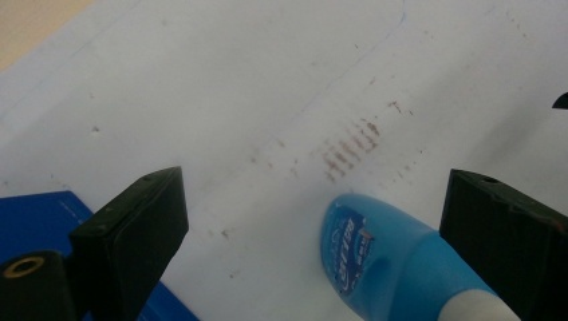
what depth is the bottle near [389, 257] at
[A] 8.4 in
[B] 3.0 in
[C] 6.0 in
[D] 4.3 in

C

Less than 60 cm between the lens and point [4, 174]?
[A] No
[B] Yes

B

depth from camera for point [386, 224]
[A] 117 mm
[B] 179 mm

B

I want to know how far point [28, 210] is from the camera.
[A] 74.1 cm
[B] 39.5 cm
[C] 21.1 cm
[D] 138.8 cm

C

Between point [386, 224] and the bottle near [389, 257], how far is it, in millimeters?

30 mm

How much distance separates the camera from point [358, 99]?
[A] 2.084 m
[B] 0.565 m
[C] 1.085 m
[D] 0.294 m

D

